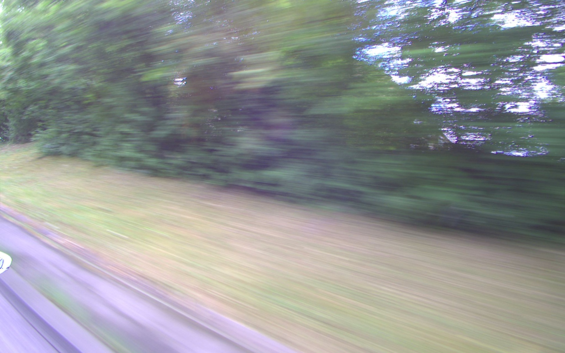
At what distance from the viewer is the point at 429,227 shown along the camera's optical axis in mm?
4131

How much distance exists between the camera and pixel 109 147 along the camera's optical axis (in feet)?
29.7

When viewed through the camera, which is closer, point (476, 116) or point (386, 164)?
point (476, 116)

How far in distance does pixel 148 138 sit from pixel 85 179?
2664mm

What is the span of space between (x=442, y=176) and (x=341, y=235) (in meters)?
1.53

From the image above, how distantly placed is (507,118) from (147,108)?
7.49 metres

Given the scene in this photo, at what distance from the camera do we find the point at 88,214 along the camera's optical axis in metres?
5.83

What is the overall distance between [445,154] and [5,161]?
18986mm

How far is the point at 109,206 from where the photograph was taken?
6.18 m

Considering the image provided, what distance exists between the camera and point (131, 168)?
28.8 feet

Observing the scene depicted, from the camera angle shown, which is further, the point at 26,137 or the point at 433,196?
the point at 26,137

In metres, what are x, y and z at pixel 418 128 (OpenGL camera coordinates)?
(1.66, 0.67, -3.58)

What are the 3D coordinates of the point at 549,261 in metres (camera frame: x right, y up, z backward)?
(3.02, -0.85, -3.30)

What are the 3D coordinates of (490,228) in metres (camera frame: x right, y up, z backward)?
(2.77, -0.56, -3.88)

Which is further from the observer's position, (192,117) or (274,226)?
(192,117)

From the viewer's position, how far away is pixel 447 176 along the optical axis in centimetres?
391

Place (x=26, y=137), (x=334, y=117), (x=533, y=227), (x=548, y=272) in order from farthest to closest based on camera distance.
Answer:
(x=26, y=137)
(x=334, y=117)
(x=533, y=227)
(x=548, y=272)

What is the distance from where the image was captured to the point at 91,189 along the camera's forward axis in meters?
7.57

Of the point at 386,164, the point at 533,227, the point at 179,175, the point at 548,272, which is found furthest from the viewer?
the point at 179,175

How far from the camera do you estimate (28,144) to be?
1964 centimetres

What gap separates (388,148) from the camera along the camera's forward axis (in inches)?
167

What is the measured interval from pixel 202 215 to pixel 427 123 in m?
3.78

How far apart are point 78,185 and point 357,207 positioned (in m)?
7.75
